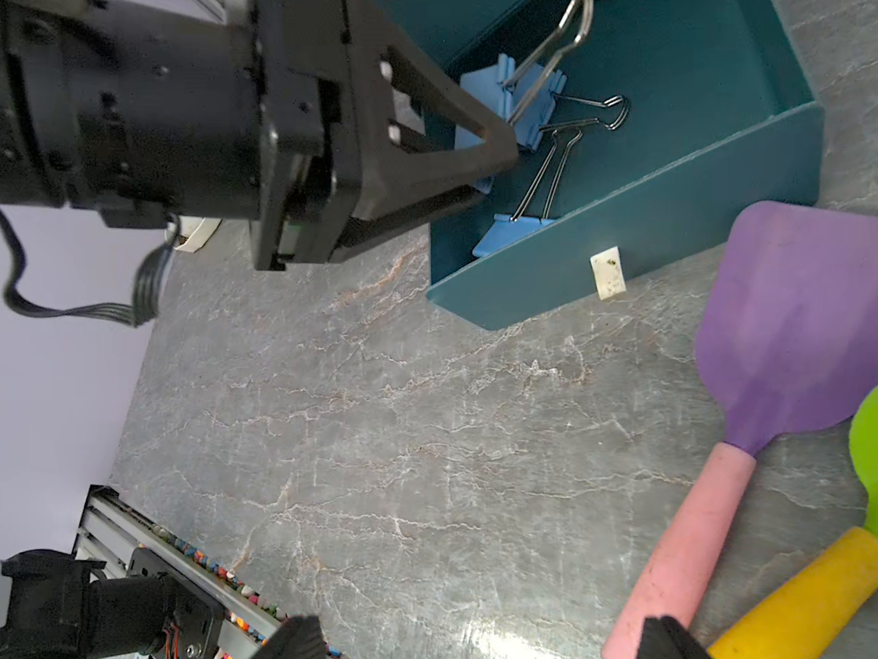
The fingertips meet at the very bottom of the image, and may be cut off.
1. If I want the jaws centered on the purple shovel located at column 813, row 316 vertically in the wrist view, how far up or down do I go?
Offset is 2.4 centimetres up.
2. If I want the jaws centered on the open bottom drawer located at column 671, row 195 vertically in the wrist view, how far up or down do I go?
Offset is 6.6 centimetres up.
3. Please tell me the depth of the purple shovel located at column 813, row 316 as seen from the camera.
That's 19.3 centimetres.
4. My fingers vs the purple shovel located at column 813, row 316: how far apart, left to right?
13.9 centimetres right, approximately.
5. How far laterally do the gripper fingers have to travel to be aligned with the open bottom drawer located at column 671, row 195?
It's 8.1 centimetres right.
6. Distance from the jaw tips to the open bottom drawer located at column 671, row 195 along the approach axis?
14.7 centimetres in the pointing direction.
